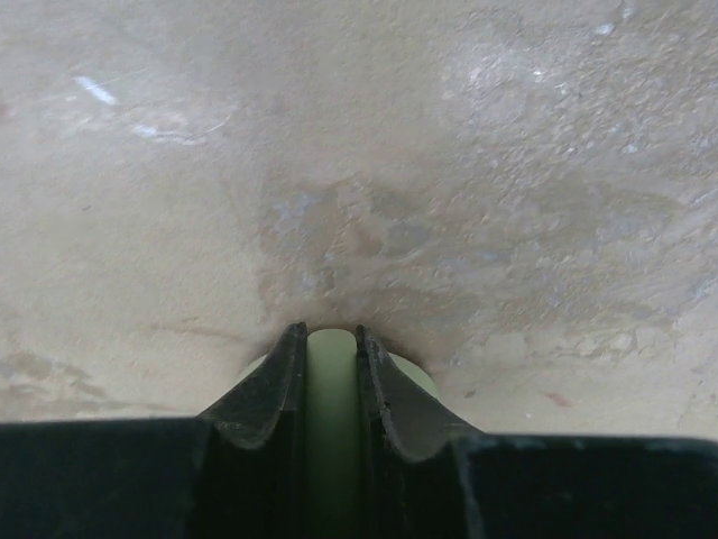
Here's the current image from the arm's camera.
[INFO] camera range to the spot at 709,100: 11.4 cm.
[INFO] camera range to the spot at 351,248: 14.7 cm.
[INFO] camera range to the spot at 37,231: 14.4 cm.
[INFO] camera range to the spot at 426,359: 18.4 cm.
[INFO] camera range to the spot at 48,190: 13.3 cm.
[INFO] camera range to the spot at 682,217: 13.7 cm.
